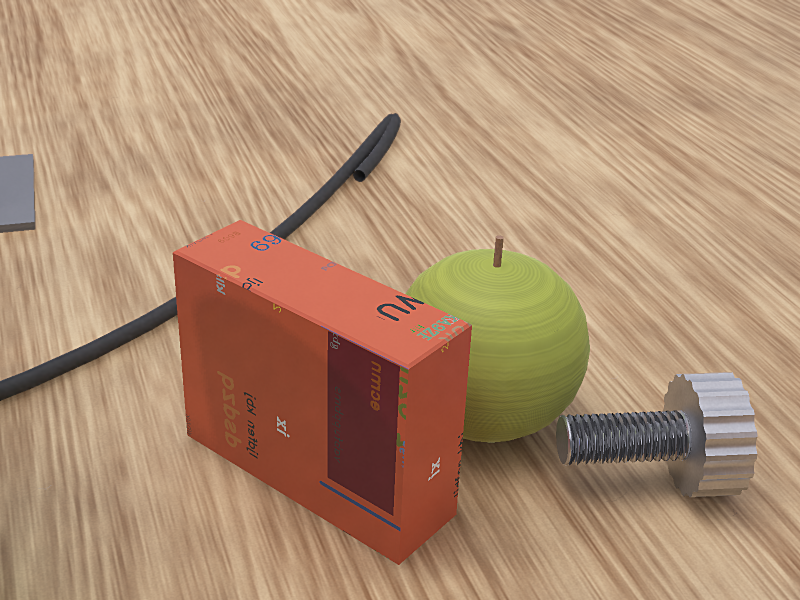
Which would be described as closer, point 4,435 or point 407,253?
point 4,435

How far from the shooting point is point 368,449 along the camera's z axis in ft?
1.023

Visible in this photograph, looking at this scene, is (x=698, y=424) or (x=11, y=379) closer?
(x=698, y=424)

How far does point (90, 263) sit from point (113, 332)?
0.064 meters

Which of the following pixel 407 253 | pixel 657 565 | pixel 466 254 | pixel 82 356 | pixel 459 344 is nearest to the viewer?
pixel 459 344

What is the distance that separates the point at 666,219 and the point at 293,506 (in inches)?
9.92

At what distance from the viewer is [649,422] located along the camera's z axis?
1.131 ft

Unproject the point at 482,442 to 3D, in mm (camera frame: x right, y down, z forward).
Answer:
(27, 47, 375)

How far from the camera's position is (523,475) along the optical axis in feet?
1.185

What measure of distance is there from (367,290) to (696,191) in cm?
27.5

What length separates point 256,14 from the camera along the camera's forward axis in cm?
74.6

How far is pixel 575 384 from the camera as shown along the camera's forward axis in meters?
0.356

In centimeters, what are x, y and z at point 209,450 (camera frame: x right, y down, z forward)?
(-6.2, 4.9, 36.6)

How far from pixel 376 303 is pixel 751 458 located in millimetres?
122

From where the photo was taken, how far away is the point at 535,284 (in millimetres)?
350

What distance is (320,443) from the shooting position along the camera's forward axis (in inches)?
12.80

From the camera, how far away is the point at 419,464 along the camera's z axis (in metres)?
0.312
